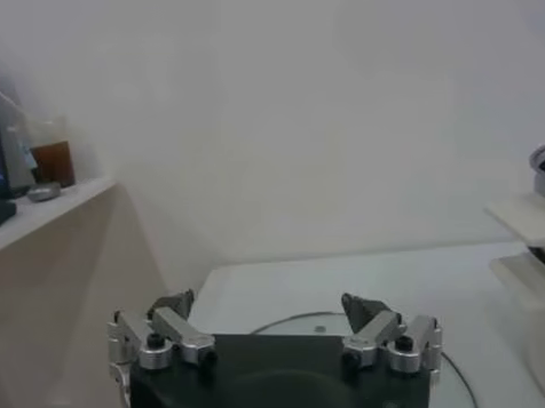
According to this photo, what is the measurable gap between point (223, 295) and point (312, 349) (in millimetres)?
489

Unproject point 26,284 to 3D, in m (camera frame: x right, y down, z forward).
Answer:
(-0.551, 0.179, 0.811)

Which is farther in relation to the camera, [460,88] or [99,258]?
[99,258]

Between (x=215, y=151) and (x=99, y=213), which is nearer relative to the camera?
(x=215, y=151)

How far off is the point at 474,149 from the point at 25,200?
755mm

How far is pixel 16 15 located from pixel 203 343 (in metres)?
0.77

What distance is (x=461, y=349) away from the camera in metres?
0.44

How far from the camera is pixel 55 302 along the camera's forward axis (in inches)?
32.13

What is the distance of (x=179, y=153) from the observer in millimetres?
690

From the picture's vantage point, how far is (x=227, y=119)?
66.3 cm

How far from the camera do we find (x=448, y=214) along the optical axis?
2.179 ft

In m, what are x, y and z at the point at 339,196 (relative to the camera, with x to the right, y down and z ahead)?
(0.118, -0.014, 0.677)

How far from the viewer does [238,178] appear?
690 millimetres

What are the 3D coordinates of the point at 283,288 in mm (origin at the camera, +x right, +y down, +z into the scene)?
(17, 139, 619)

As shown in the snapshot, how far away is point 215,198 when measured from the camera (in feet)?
2.32

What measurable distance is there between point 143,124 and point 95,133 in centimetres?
10.0

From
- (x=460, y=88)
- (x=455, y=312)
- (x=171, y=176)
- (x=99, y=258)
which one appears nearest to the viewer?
(x=455, y=312)

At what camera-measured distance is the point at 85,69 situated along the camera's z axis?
2.186 ft

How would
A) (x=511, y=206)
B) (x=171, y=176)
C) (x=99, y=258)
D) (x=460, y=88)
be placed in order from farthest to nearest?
(x=99, y=258)
(x=171, y=176)
(x=460, y=88)
(x=511, y=206)

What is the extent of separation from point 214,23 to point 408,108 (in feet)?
1.14

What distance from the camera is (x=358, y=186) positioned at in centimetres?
66.9

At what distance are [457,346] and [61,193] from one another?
645 millimetres

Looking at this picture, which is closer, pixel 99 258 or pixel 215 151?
pixel 215 151
